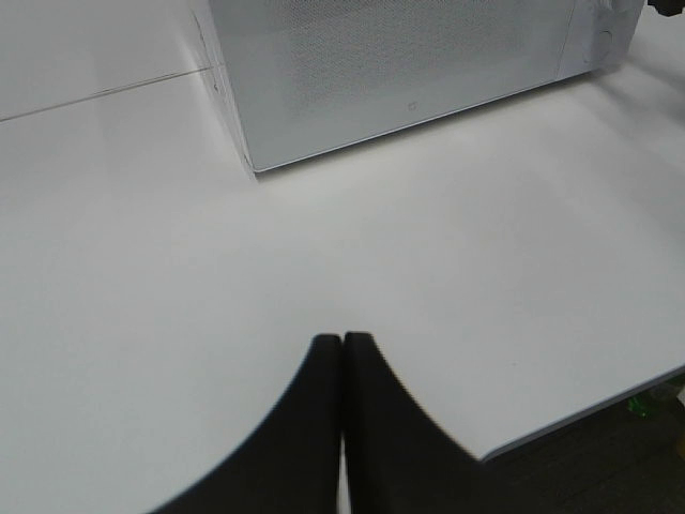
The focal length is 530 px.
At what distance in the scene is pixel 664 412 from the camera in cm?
115.3

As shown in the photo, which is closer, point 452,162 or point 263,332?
point 263,332

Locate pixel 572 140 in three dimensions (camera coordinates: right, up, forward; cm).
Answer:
(23.5, 9.4, 54.1)

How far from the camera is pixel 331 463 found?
7.0 cm

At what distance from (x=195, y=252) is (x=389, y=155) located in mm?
218

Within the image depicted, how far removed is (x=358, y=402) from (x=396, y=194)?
430mm

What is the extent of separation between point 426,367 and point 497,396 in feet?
0.17

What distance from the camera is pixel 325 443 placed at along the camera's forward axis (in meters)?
0.07

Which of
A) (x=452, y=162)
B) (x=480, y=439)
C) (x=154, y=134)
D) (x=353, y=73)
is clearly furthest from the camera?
(x=154, y=134)

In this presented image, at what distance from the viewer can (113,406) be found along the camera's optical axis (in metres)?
0.39

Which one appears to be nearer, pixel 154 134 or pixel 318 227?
pixel 318 227

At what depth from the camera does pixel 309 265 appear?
0.46 metres

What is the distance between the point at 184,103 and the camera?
0.64 metres

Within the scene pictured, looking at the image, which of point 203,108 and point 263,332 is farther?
point 203,108

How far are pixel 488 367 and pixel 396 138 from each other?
0.27m

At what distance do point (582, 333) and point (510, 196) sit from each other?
14.9 cm

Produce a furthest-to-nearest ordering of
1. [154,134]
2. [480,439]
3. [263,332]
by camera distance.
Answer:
1. [154,134]
2. [263,332]
3. [480,439]

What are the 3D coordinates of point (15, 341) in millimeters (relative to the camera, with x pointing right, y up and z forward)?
(-263, -87, 431)

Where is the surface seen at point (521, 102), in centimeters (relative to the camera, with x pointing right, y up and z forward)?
(20.1, 14.6, 59.1)

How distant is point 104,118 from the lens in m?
0.64

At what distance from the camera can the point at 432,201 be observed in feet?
1.64

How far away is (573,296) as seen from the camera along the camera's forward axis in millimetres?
418

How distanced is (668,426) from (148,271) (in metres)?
1.18
